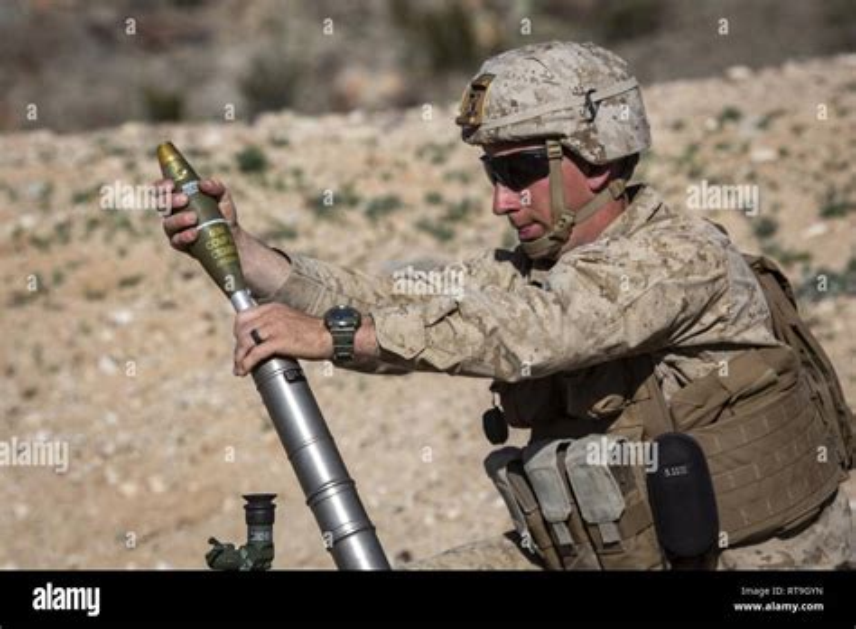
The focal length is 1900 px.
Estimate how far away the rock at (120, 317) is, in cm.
1214.8
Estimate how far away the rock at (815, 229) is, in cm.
1229.3
